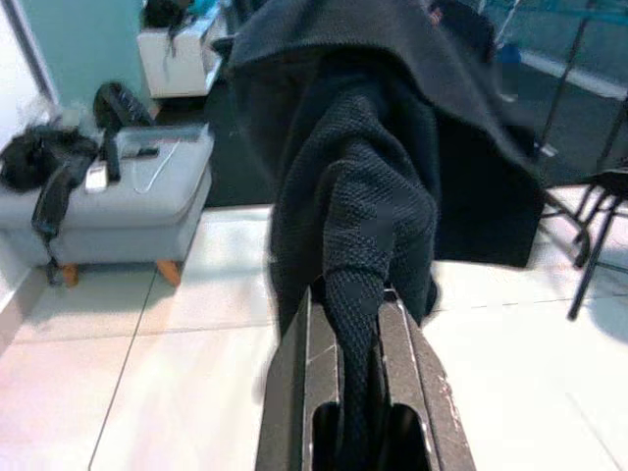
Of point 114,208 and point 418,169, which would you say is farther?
point 114,208

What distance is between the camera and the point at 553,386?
972 millimetres

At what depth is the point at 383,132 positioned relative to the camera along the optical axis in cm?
11.2

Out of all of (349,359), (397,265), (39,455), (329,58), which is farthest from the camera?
(39,455)

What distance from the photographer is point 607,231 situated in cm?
114.5

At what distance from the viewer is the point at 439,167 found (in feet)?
0.493

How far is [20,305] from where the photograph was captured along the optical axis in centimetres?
104.8

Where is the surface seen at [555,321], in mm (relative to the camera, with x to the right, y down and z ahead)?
(684, 251, 1140)

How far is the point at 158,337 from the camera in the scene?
105.2cm

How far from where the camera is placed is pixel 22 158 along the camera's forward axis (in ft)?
3.051

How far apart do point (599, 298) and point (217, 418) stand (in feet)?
3.789

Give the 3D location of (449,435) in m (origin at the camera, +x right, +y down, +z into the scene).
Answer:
(0.021, 0.032, 0.062)

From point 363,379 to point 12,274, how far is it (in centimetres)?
125.3

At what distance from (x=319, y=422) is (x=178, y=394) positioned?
98.9 cm

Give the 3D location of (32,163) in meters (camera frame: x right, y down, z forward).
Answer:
(-0.686, -0.171, 0.946)

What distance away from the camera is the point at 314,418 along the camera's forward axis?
0.208 feet

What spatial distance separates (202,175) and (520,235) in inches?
44.75

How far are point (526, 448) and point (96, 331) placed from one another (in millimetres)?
1077

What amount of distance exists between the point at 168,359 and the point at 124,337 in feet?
0.486

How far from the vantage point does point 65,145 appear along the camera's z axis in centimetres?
100.0

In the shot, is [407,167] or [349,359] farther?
[407,167]

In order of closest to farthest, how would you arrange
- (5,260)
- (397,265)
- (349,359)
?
1. (349,359)
2. (397,265)
3. (5,260)

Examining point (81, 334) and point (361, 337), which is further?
point (81, 334)
